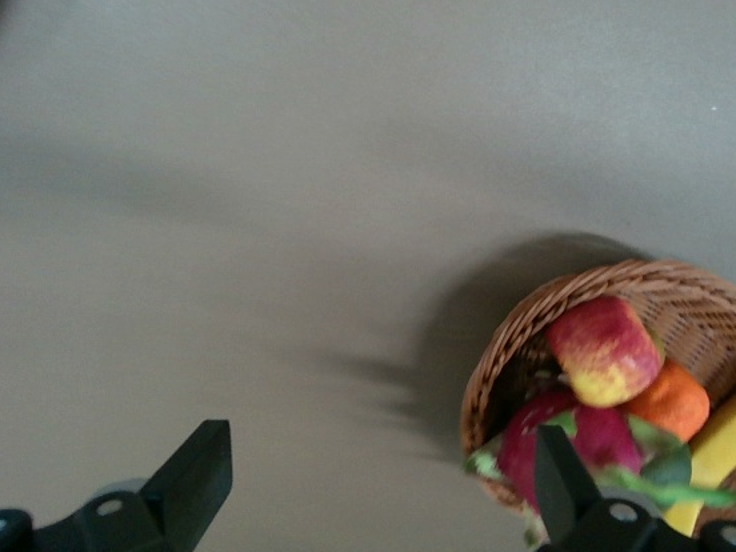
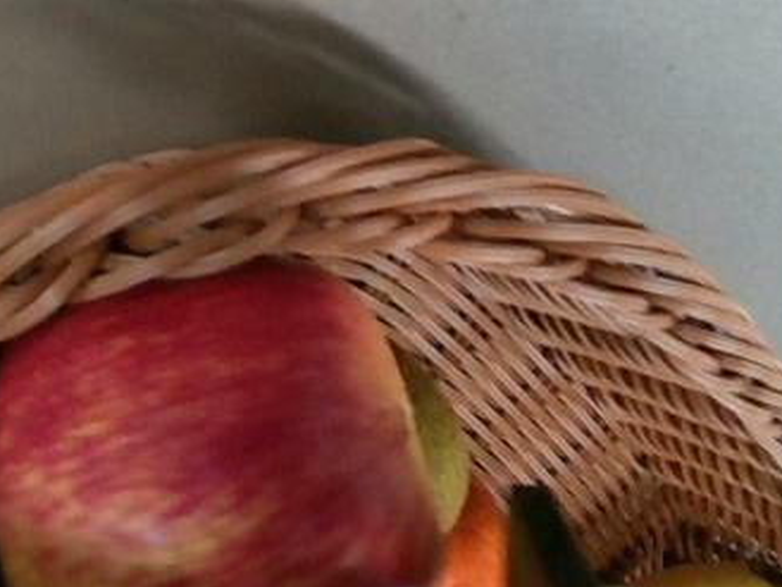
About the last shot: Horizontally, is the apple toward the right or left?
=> left
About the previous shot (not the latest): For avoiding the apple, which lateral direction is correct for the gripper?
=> left
